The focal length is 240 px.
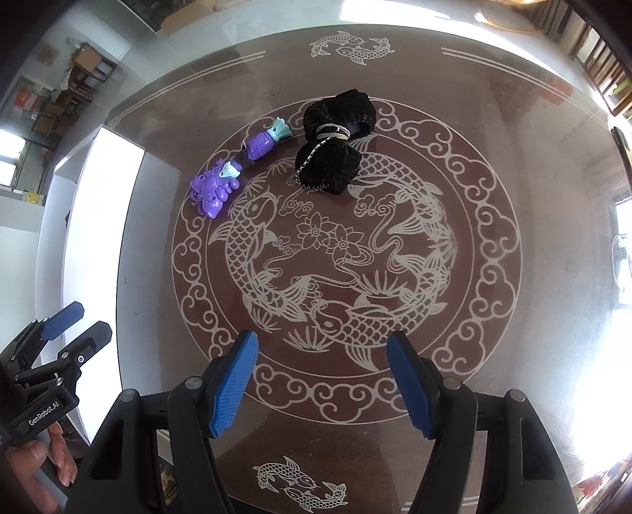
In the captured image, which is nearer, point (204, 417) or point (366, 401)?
point (204, 417)

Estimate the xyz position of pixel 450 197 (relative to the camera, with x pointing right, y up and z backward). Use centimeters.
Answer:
(11.8, 6.7, -19.0)

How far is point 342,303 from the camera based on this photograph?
0.205 metres

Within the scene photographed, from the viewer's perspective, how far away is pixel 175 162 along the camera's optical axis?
26.3cm

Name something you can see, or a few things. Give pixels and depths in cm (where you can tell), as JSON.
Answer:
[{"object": "purple plastic butterfly wand", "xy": [233, 170], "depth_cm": 21.8}, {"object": "brown fish-patterned glass tabletop", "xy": [493, 118]}]

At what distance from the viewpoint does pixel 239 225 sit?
23.1cm

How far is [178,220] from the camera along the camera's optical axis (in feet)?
0.825

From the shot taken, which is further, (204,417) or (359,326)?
(359,326)

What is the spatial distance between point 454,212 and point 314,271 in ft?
0.449

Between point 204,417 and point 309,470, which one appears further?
point 309,470

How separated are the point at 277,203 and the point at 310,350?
0.460ft

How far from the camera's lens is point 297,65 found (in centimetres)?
23.4

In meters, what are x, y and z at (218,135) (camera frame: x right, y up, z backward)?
(-0.127, 0.168, -0.249)

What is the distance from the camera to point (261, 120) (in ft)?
0.775

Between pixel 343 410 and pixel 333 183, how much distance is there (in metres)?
0.199

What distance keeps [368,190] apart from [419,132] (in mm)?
86

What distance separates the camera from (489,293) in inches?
6.97

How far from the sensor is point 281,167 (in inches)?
8.88
